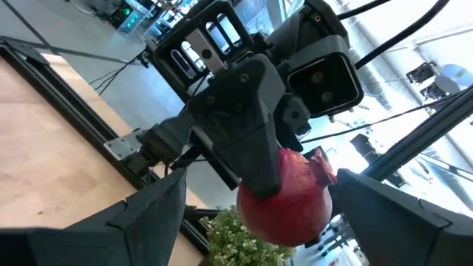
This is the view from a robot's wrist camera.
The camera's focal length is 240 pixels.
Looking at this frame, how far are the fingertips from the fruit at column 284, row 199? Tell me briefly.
The fruit at column 284, row 199 is 0.6in away.

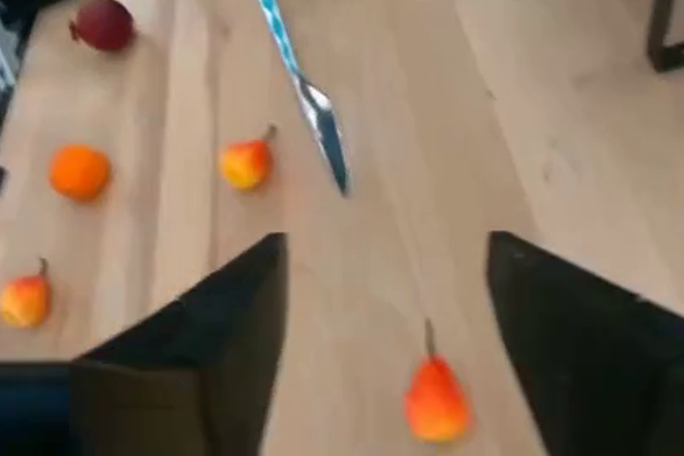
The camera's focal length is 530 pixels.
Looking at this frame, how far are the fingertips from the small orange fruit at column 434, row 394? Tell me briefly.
The small orange fruit at column 434, row 394 is 5.8in away.

